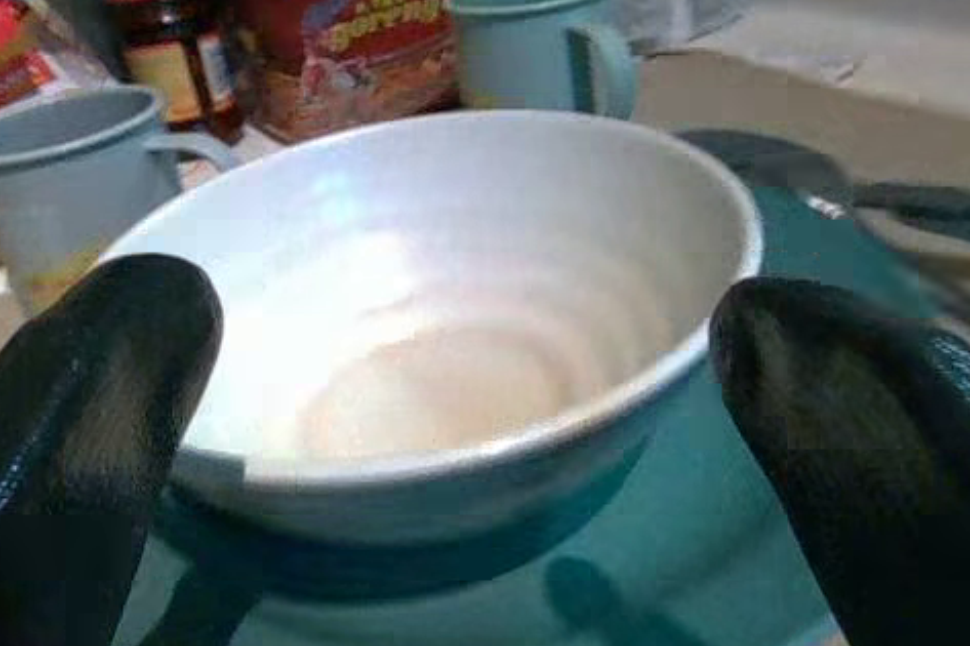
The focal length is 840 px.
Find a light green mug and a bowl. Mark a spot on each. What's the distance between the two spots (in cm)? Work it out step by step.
Light green mug: at (542, 46), depth ≈ 36.0 cm
Bowl: at (468, 300), depth ≈ 24.8 cm
Difference in the image plane ≈ 10.7 cm
Depth difference = 36.0 - 24.8 = 11.2 cm
Straight-line distance = sqrt(difference in the image plane^2 + depth difference^2) = sqrt(10.7^2 + 11.2^2) = 15.5 cm
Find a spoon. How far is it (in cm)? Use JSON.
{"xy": [765, 158], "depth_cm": 35.9}
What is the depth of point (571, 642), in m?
0.16
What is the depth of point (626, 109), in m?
0.35
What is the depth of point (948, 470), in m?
0.07
